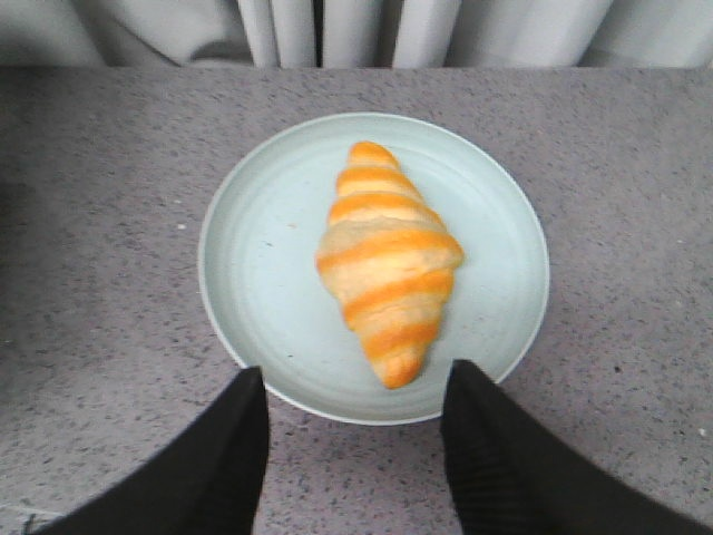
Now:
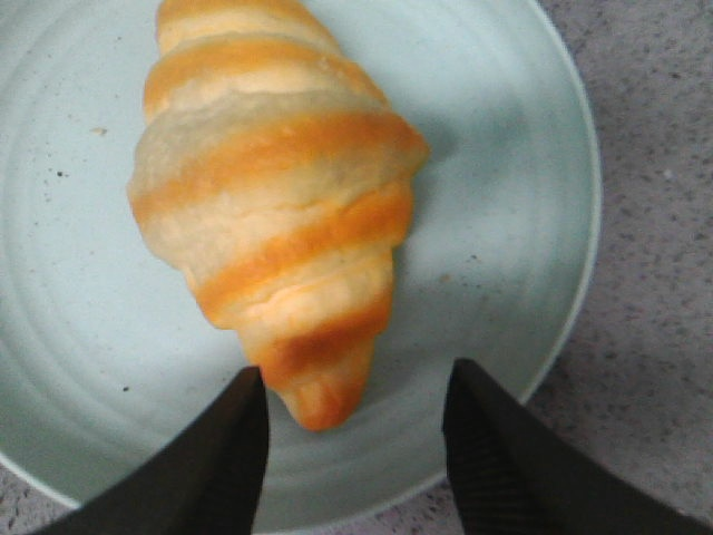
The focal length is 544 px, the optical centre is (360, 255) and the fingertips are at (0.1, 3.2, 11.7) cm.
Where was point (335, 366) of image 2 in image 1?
[409, 350]
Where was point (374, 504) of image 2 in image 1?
[408, 418]
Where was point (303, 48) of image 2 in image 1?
[412, 202]
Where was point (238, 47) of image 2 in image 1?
[385, 197]
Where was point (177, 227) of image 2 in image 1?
[346, 272]
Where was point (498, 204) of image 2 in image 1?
[496, 293]
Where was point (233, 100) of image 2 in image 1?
[381, 220]
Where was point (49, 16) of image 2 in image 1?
[277, 166]
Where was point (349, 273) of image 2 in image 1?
[422, 306]
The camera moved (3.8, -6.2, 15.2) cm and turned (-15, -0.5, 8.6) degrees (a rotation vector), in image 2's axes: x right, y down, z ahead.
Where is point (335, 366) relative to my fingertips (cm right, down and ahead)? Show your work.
In image 1: (409, 350)
Lens distortion: small
Corrected for the turn = (409, 350) rotated by (15, 0.5, -8.6) degrees = (416, 198)
Disparity in y = 198 - 366 = -168 px
Pixels from centre = 198 - 255 = -57 px
Depth = (focal length × move down - pixels from centre × move ahead) / disparity = (544 × (-6.2) - (-57) × 15.2) / (-168) = (-3372.8 - (-866.4)) / (-168) = -2506.4 / (-168) = 14.9 cm
Right of the camera = (x - centre x) × depth / focal length = (335 - 360) × 14.9 / 544 = -0.7 cm
Down from the camera = (y - centre y) × depth / focal length = (366 - 255) × 14.9 / 544 = 3.0 cm
Offset = (right, down, depth) - fingertips = (-0.7, 3.0, 14.9) - (0.1, 3.2, 11.7) = (-0.8, -0.2, 3.2) cm
If I closed now, would that point be between the fingertips? no
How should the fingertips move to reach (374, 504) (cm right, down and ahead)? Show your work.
In image 1: (408, 418)
Lens distortion: small
Corrected for the turn = (408, 418) rotated by (15, 0.5, -8.6) degrees = (423, 263)
Disparity in y = 263 - 504 = -241 px
Pixels from centre = 263 - 255 = 8 px
Depth = (focal length × move down - pixels from centre × move ahead) / disparity = (544 × (-6.2) - 8 × 15.2) / (-241) = (-3372.8 - 121.6) / (-241) = -3494.4 / (-241) = 14.5 cm
Right of the camera = (x - centre x) × depth / focal length = (374 - 360) × 14.5 / 544 = 0.4 cm
Down from the camera = (y - centre y) × depth / focal length = (504 - 255) × 14.5 / 544 = 6.6 cm
Offset = (right, down, depth) - fingertips = (0.4, 6.6, 14.5) - (0.1, 3.2, 11.7) = (0.3, 3.4, 2.8) cm
If I closed now, would that point be between the fingertips? no
